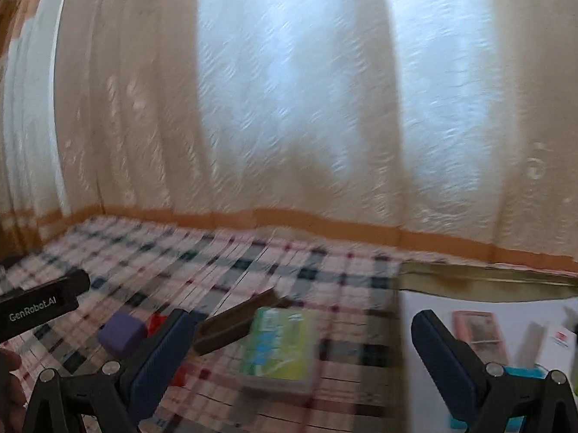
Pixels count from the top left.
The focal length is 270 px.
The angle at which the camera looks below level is 22 degrees.
